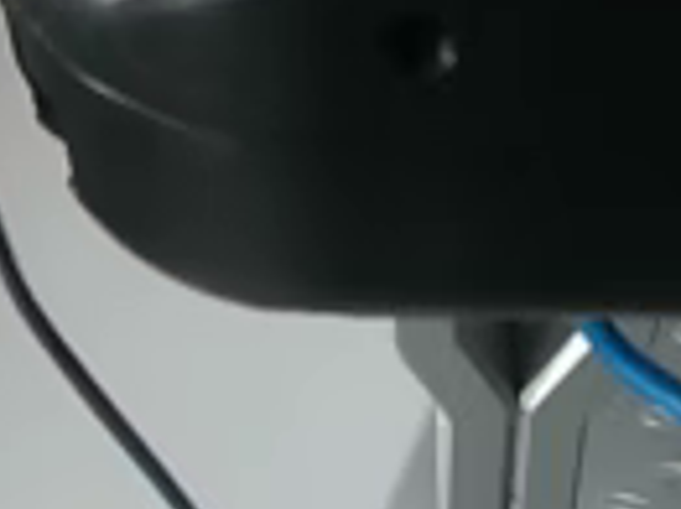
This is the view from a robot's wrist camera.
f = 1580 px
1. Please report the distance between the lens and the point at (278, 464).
121.5 centimeters.
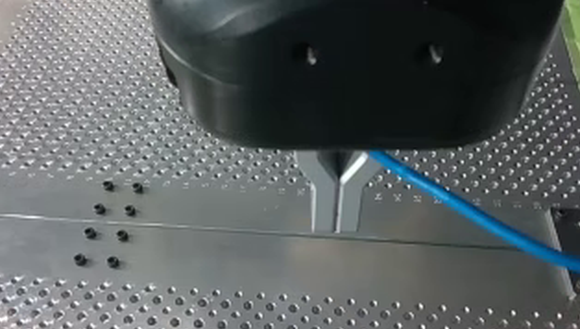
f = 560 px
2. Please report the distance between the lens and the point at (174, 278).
50.4 centimeters.
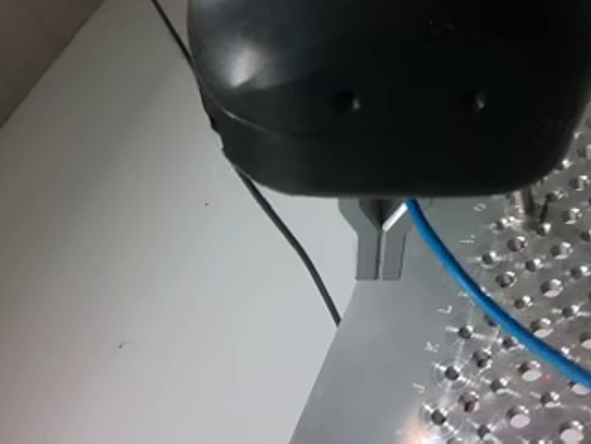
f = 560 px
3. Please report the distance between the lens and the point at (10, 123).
224.4 centimeters.
